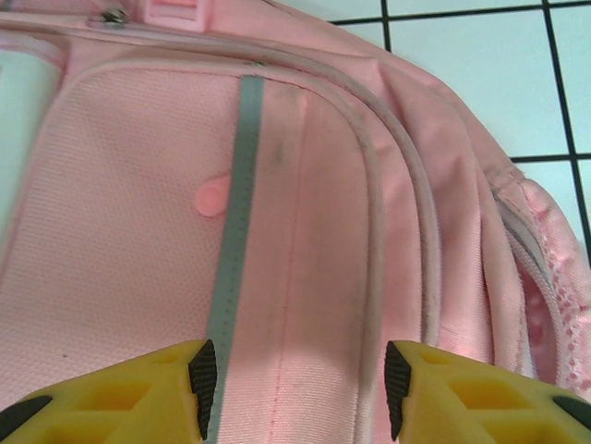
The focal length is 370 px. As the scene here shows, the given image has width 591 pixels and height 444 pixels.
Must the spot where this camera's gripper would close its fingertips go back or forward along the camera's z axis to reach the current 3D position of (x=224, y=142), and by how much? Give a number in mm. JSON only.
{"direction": "forward", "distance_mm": 58}

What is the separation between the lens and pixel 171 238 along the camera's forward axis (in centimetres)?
14.3

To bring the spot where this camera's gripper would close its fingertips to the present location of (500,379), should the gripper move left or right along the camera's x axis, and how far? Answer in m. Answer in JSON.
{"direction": "right", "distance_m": 0.039}

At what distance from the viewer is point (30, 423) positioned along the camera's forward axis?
0.187 ft

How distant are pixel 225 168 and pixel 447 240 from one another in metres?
0.102

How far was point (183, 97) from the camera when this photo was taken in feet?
0.503

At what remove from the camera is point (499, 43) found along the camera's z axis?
0.225 metres

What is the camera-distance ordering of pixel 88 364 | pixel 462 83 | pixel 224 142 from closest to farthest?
pixel 88 364
pixel 224 142
pixel 462 83

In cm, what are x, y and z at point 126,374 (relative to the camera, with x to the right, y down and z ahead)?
(-3.3, 3.0, 7.2)

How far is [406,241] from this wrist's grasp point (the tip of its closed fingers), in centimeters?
7.7

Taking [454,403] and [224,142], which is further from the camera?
[224,142]

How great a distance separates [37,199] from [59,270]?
0.104 feet

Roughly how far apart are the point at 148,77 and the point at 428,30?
177 mm

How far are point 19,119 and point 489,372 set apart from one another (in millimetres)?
193

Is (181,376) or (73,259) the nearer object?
(181,376)

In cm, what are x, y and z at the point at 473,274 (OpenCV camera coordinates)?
(7.8, 2.2, 15.8)

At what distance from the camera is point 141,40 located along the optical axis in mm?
165

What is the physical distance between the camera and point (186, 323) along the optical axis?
13.5 cm

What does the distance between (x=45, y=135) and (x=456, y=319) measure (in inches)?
7.46

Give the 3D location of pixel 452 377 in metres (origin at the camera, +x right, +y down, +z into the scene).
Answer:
(0.031, 0.030, 0.071)

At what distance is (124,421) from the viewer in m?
0.058

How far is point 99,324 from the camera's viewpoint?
13.4cm

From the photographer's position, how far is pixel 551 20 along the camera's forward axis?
0.225m

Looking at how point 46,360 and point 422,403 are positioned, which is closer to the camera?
point 422,403

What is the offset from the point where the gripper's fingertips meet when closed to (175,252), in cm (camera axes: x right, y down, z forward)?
(-4.7, -2.3, 4.8)

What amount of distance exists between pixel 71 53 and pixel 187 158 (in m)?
0.080

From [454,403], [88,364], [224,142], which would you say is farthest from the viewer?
[224,142]
